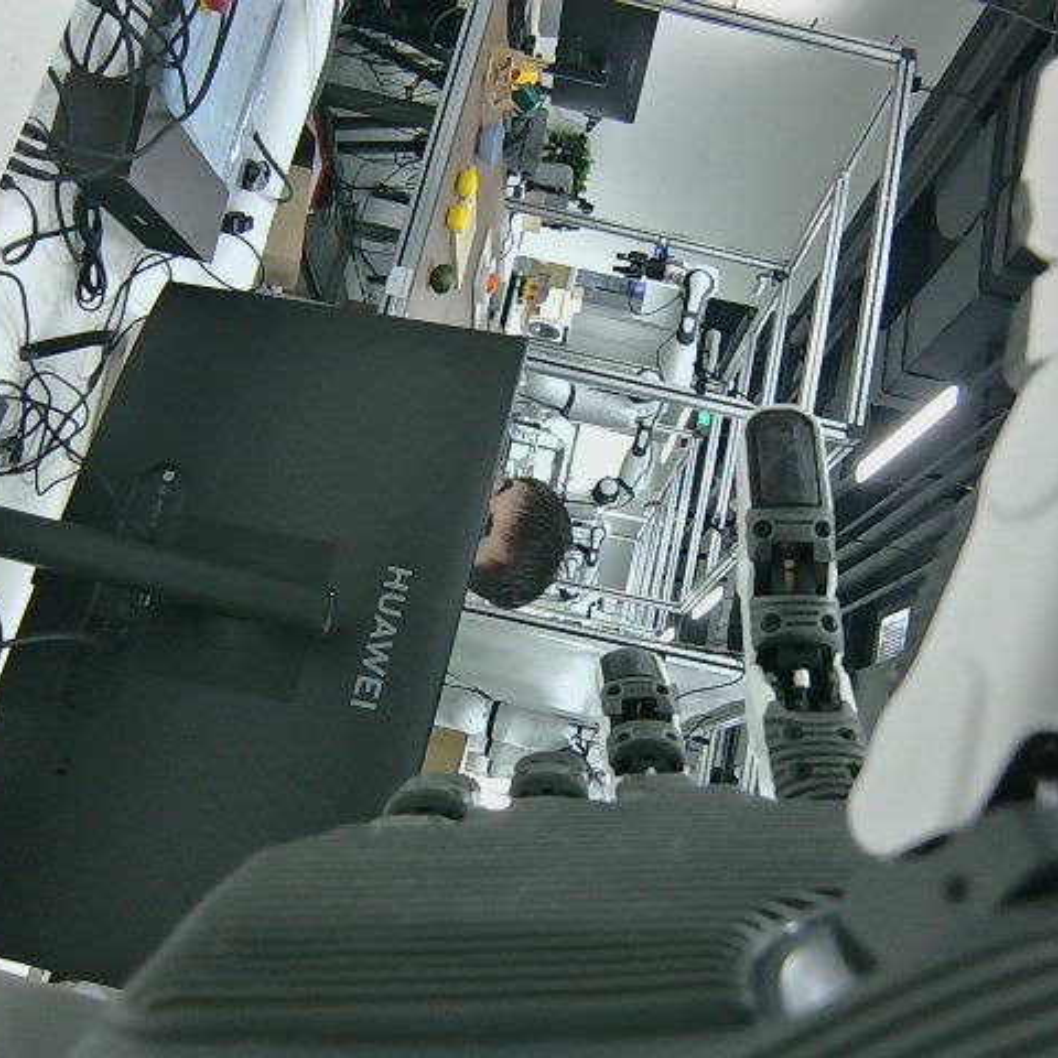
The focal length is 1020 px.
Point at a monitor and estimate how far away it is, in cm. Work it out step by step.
Location: (300, 441)
Edges: (122, 980), (345, 311)
Size in the image = sqrt((345 - 122)^2 + (980 - 311)^2) = 705 px
Physical size: about 52.0 cm
Depth = focal length * physical size / size in the image = 1020 * 52.0 / 705 = 75.2 cm
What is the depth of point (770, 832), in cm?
10.8
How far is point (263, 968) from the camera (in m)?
0.085
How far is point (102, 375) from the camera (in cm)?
101.4
